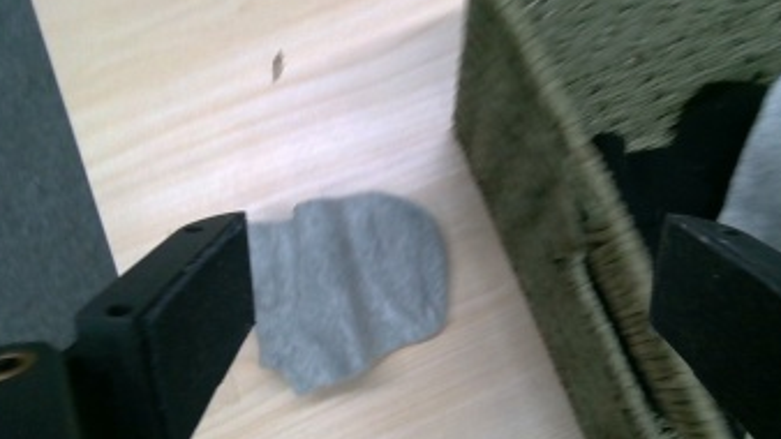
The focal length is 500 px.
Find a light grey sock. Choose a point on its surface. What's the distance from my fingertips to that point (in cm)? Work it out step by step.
Where the fingertips would meet: pixel (463, 249), depth ~ 11.2 cm
Light grey sock: pixel (347, 262), depth ~ 24.1 cm
Forward = object depth - fingertip depth = 24.1 - 11.2 = 12.9 cm
Right of the fingertips ~ -4.4 cm
Down from the fingertips ~ 0.8 cm
Distance = sqrt(forward**2 + right**2 + down**2) = sqrt(12.9**2 + (-4.4)**2 + 0.8**2) = 13.7 cm
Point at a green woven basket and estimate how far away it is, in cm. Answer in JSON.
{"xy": [599, 38], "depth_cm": 22.7}
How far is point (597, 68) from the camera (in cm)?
25.7
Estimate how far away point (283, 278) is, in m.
0.242
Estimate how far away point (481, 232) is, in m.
0.251
